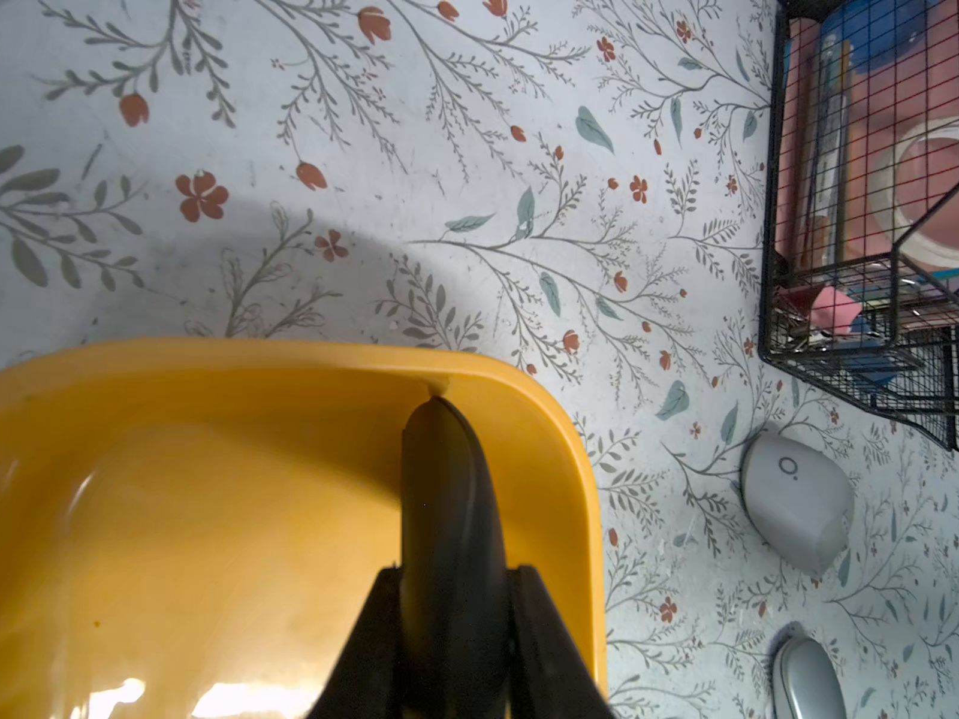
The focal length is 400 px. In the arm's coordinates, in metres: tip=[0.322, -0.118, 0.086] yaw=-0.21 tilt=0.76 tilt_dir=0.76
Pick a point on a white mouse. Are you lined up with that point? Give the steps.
White mouse: pixel (795, 485)
Spot straight below the gripper: (372, 524)
Error right in the image ≈ 0.274 m
Error up in the image ≈ -0.005 m (measured parallel to the ground, though from here the point appears above the landing spot)
Image right, in the arm's axes = (cos(yaw), sin(yaw)) = (cos(-0.21), sin(-0.21)) = (0.978, -0.208)
Image up, in the arm's axes = (-sin(yaw), cos(yaw)) = (0.208, 0.978)
Move = error right × image right + error up × image up = 0.274 × (0.978, -0.208) + (-0.005) × (0.208, 0.978) = (0.267, -0.062) m
New position = tip + move = (0.322, -0.118) + (0.267, -0.062) = (0.589, -0.180) m
Distance to move = √(0.267² + (-0.062)²) = 0.274 m
Lined up (within 0.02 m)? 0.274 ≥ 0.02, so no
